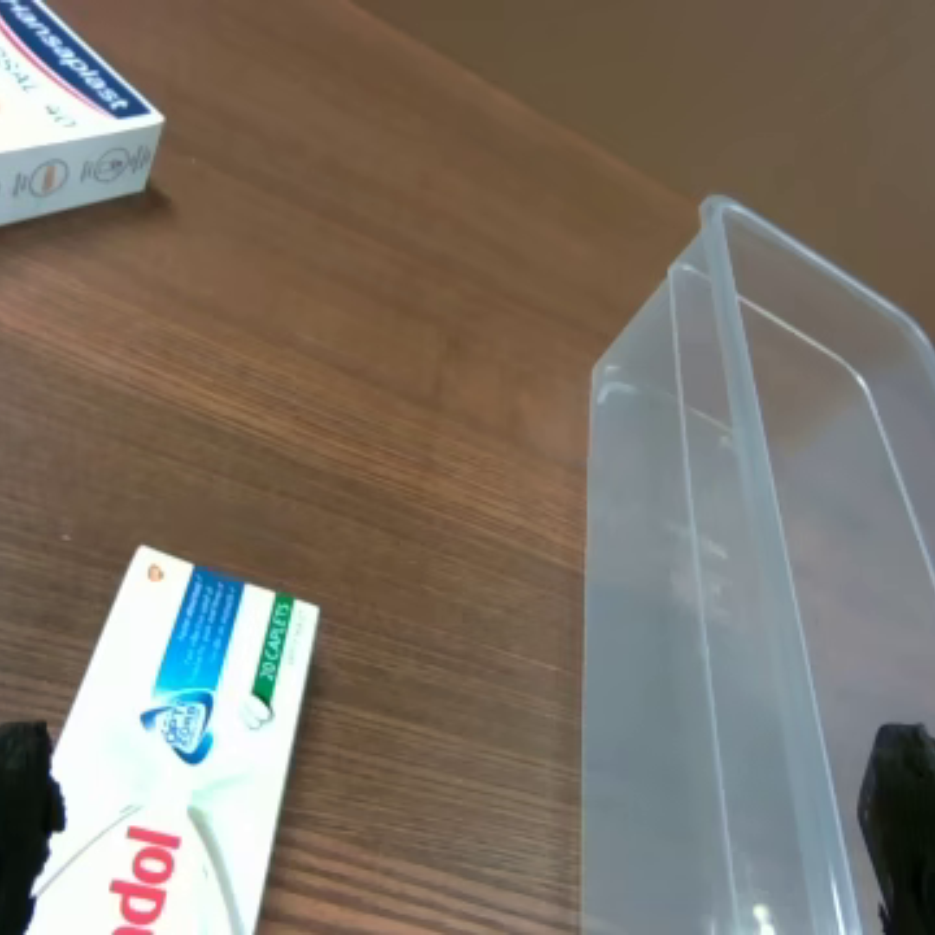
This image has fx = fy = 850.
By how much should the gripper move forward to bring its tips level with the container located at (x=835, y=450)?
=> 27.8 cm.
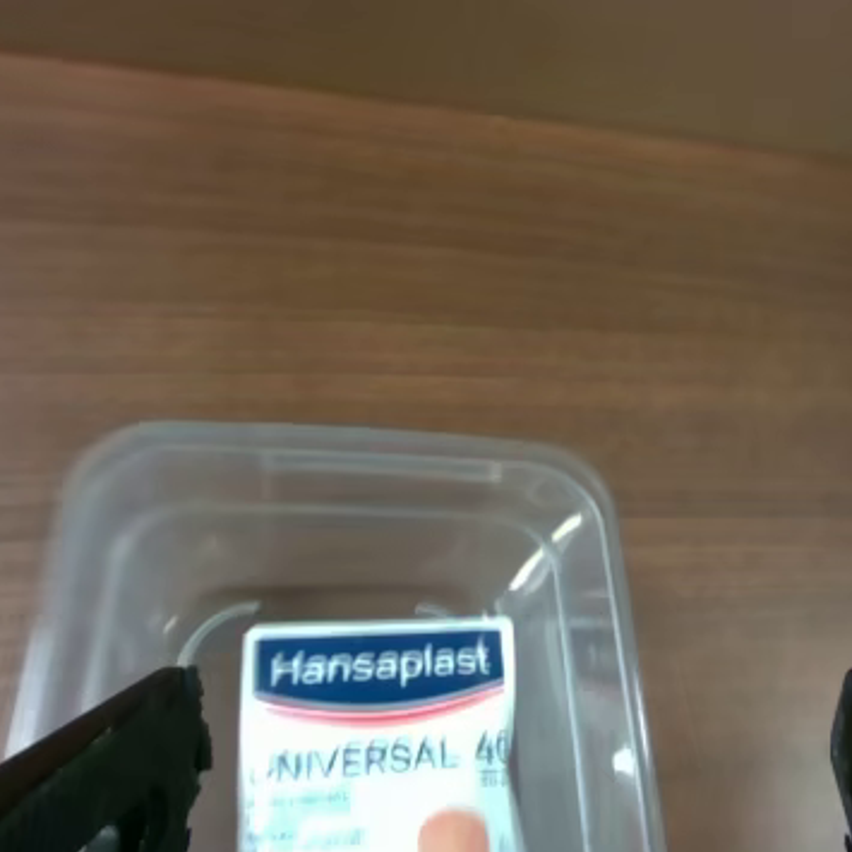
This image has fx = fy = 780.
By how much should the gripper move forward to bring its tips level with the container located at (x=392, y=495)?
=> 10.5 cm.
